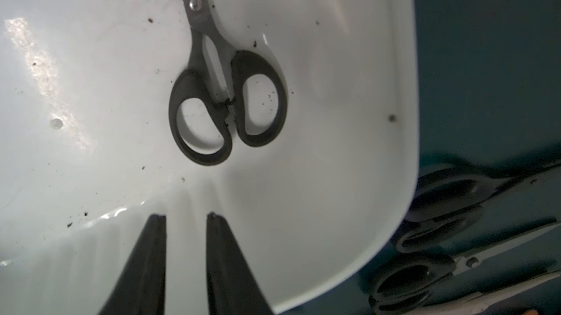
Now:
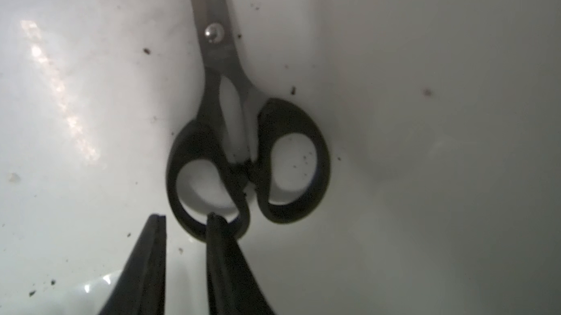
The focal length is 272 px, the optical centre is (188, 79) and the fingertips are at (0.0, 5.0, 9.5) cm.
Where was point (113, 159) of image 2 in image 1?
[129, 105]
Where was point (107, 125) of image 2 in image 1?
[123, 79]
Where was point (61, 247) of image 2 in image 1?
[92, 182]
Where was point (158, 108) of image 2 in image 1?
[160, 62]
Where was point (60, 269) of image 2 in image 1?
[91, 202]
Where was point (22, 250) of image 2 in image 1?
[62, 186]
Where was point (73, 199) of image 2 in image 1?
[100, 140]
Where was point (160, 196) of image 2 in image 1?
[166, 132]
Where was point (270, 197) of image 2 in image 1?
[247, 129]
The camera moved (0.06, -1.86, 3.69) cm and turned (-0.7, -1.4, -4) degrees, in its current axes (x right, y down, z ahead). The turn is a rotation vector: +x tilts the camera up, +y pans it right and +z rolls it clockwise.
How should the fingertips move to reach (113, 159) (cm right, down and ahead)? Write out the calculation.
Same point in image 1: (129, 105)
Lens distortion: small
With the camera's turn undone = (129, 105) rotated by (0.7, 1.4, 4) degrees = (134, 98)
Shift in y = 98 - 159 = -61 px
Pixels from centre = 98 - 79 = 19 px
Depth = (focal length * move down - pixels from centre * move ahead) / shift = (272 * (-1.86) - 19 * 3.69) / (-61) = (-505.92 - 70.11) / (-61) = -576.03 / (-61) = 9.4 cm
Right of the camera ~ -2.6 cm
Down from the camera ~ 2.6 cm
Offset = (right, down, depth) - fingertips = (-2.6, 2.6, 9.4) - (0.0, 5.0, 9.5) = (-2.6, -2.4, -0.1) cm
If I closed now, would that point be between the fingertips? no
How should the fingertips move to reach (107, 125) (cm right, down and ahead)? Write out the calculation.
Same point in image 1: (123, 79)
Lens distortion: small
With the camera's turn undone = (123, 79) rotated by (0.7, 1.4, 4) degrees = (130, 71)
Shift in y = 71 - 125 = -54 px
Pixels from centre = 71 - 79 = -8 px
Depth = (focal length * move down - pixels from centre * move ahead) / shift = (272 * (-1.86) - (-8) * 3.69) / (-54) = (-505.92 - (-29.52)) / (-54) = -476.4 / (-54) = 8.8 cm
Right of the camera = (x - centre x) * depth / focal length = (107 - 188) * 8.8 / 272 = -2.6 cm
Down from the camera = (y - centre y) * depth / focal length = (125 - 79) * 8.8 / 272 = 1.5 cm
Offset = (right, down, depth) - fingertips = (-2.6, 1.5, 8.8) - (0.0, 5.0, 9.5) = (-2.6, -3.5, -0.7) cm
If I closed now, would that point be between the fingertips? no
